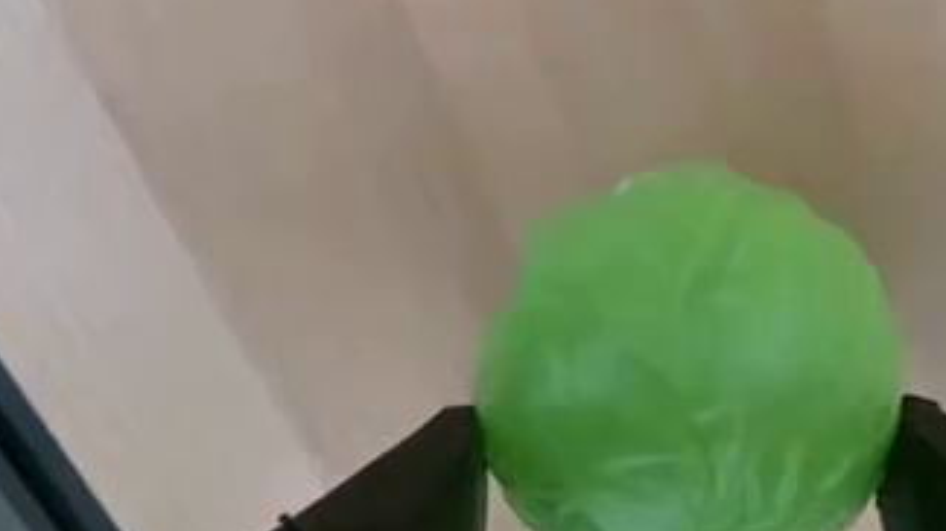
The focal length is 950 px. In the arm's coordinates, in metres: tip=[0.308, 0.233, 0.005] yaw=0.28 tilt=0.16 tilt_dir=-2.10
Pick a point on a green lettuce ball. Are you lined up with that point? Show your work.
Green lettuce ball: pixel (693, 351)
Going straight down, the gripper lands at: (679, 442)
Offset right in the picture ≈ 0.000 m
Offset up in the picture ≈ 0.019 m
Picture right, in the arm's axes = (cos(yaw), sin(yaw)) = (cos(0.28), sin(0.28)) = (0.961, 0.276)
Picture up, in the arm's axes = (-sin(yaw), cos(yaw)) = (-0.276, 0.961)
Move = offset right × picture right + offset up × picture up = 0.000 × (0.961, 0.276) + 0.019 × (-0.276, 0.961) = (-0.005, 0.018) m
New position = tip + move = (0.308, 0.233) + (-0.005, 0.018) = (0.303, 0.251) m
Length of the move = √((-0.005)² + 0.018²) = 0.019 m
Lined up (within 0.02 m)? 0.019 < 0.02, so yes
